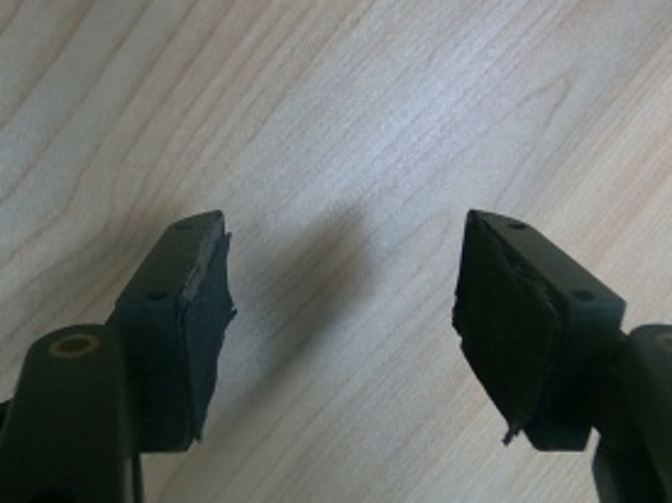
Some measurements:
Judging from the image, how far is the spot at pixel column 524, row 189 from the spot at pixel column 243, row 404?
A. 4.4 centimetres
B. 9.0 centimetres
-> B. 9.0 centimetres
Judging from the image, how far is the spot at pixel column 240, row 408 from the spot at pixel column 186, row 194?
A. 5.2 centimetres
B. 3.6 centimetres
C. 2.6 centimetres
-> A. 5.2 centimetres
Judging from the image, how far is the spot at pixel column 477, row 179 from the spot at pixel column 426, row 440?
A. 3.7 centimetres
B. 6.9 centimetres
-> B. 6.9 centimetres
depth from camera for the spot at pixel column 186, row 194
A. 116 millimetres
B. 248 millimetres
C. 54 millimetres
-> A. 116 millimetres
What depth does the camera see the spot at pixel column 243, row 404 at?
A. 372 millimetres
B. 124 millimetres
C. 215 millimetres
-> B. 124 millimetres
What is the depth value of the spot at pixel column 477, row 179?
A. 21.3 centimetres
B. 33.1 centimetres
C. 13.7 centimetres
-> C. 13.7 centimetres
